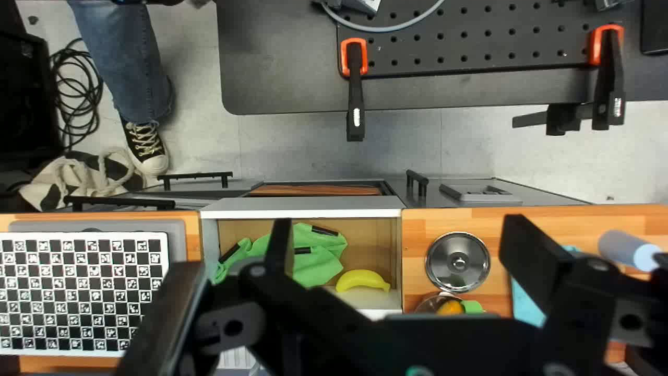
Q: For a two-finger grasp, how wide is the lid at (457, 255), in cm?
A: 9.4 cm.
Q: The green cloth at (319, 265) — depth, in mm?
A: 675 mm.
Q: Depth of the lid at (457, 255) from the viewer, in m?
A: 0.584 m.
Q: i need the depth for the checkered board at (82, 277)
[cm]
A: 60.4 cm.
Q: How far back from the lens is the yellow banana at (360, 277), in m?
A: 0.700 m.
